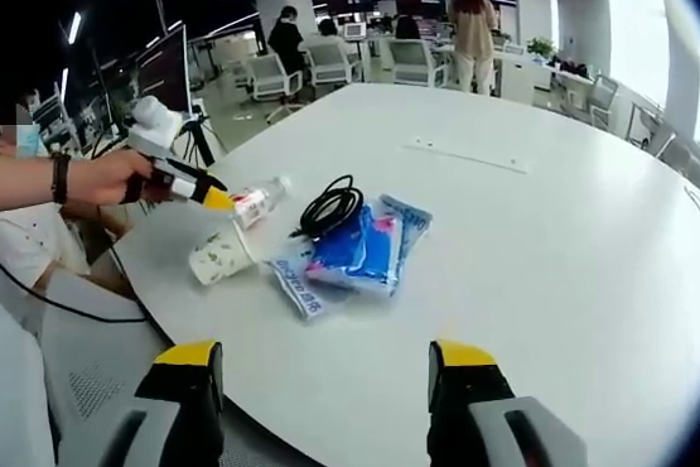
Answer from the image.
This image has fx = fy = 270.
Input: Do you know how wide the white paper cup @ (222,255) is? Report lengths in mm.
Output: about 56 mm
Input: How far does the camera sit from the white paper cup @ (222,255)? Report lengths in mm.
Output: about 322 mm
